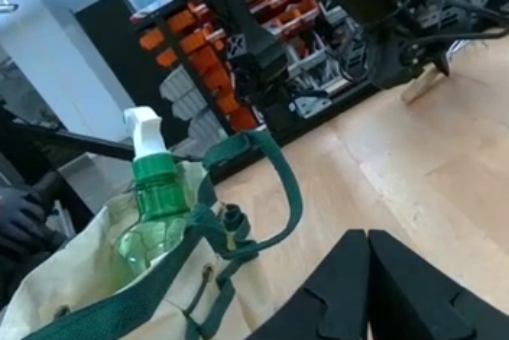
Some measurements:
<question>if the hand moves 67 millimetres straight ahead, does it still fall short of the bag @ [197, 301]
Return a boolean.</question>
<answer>true</answer>
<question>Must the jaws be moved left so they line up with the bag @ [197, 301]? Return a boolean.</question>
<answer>true</answer>
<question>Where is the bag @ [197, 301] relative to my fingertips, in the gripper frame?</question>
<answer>left: 74 millimetres, down: 96 millimetres, forward: 108 millimetres</answer>
